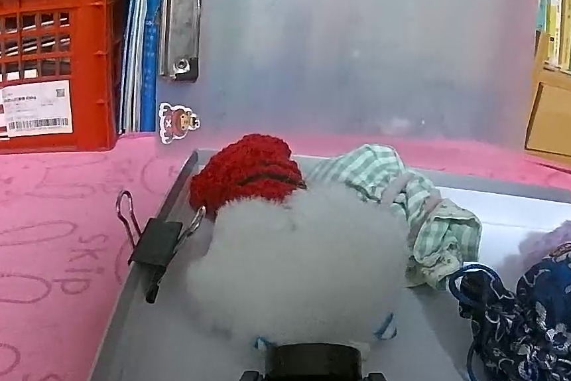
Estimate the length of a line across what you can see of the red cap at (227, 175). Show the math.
Real size ~ 5.7 cm
Edge pixels: (190, 185), (293, 160)
Size in pixels = sqrt((293 - 190)**2 + (185 - 160)**2) = 106 px
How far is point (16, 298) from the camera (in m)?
0.203
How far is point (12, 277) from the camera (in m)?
0.215
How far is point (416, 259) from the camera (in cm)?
22.1
